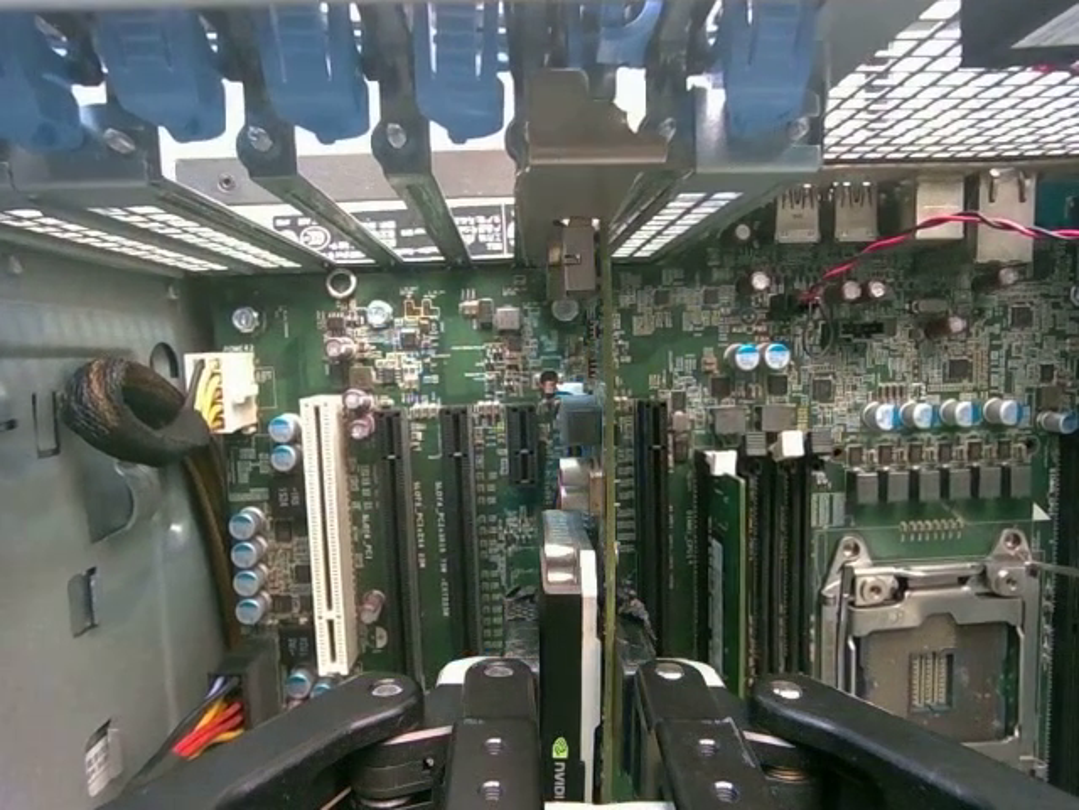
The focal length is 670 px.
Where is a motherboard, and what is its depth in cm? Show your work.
Pixel: (837, 471)
Endpoints: (230, 465), (1057, 510)
Span in pixels = sqrt((1057 - 230)^2 + (510 - 465)^2) = 828 px
Physical span: about 27.4 cm
Depth = focal length * physical span / span in pixels = 670 * 27.4 / 828 = 22.2 cm
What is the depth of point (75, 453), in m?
0.152
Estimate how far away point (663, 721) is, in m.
0.092
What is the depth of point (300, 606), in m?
0.215
